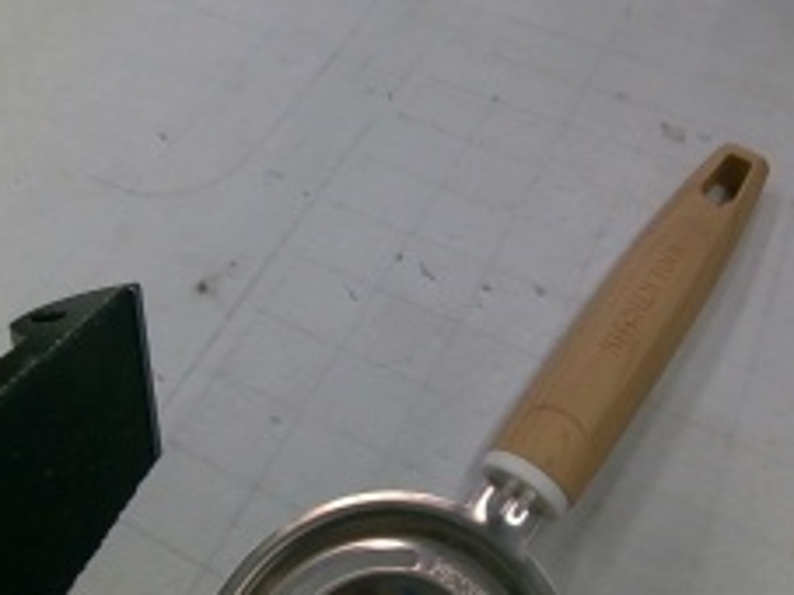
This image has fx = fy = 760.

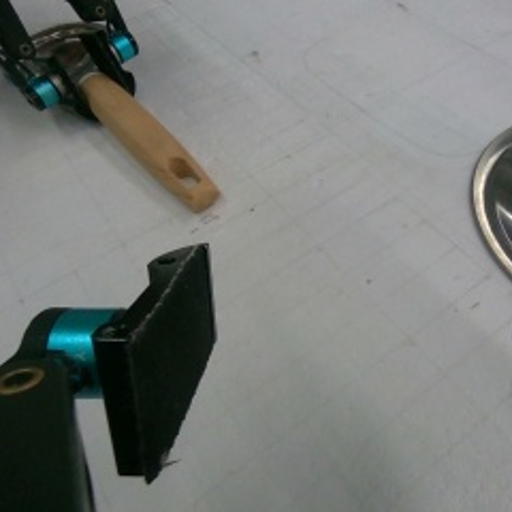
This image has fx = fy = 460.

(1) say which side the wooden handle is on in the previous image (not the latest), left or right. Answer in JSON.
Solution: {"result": "right"}
